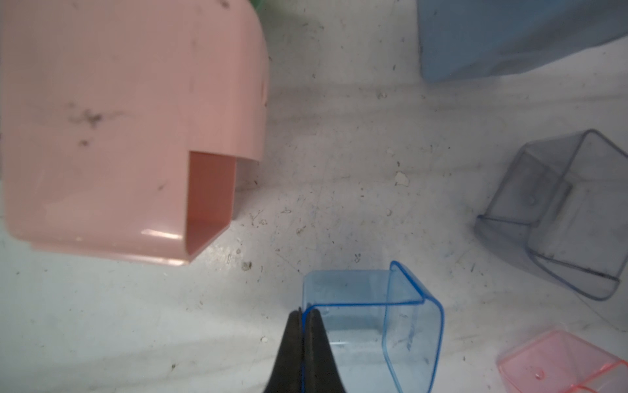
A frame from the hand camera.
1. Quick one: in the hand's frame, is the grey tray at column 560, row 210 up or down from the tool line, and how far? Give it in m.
0.023m up
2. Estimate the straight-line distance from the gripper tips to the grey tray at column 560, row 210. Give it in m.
Approx. 0.160m
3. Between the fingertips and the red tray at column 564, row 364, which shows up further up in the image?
The fingertips
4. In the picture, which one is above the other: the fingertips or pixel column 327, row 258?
Pixel column 327, row 258
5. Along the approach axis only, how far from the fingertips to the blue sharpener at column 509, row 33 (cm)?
Approx. 2.0cm
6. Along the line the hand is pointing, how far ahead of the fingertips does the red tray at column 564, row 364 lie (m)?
Approx. 0.021m
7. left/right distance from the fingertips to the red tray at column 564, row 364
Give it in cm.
16.8cm to the right
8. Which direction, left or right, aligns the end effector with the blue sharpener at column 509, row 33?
Right
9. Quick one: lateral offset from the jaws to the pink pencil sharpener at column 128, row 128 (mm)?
47mm to the left
